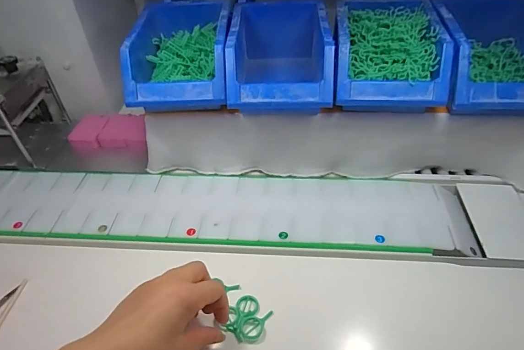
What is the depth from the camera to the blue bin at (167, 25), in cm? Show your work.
Edges: (119, 56), (224, 56)
Physical size parallel to the image plane ≈ 13.9 cm
Size in pixels = 224 − 119 = 105 px
Focal length ≈ 360 px
Depth = focal length × physical size ÷ size in pixels = 360 × 13.9 ÷ 105 = 47.7 cm
